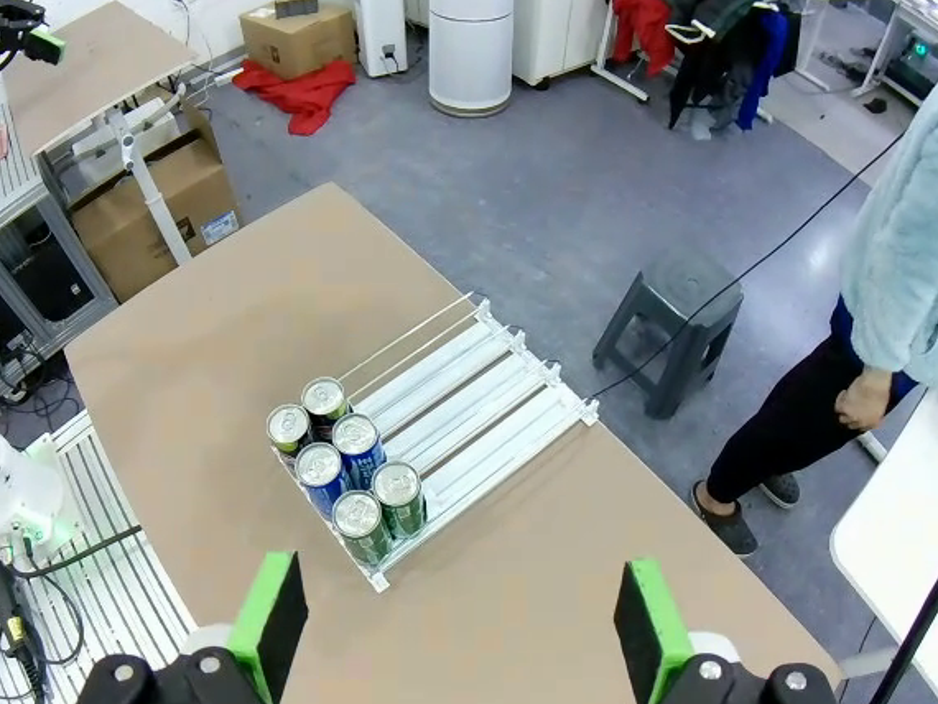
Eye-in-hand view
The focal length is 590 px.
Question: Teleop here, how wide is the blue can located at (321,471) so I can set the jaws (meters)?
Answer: 0.047 meters

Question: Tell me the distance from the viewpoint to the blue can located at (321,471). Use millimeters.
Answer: 627 millimeters

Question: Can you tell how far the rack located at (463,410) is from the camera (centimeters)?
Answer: 81.8 centimeters

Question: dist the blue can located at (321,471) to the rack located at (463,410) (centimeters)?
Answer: 25.6 centimeters

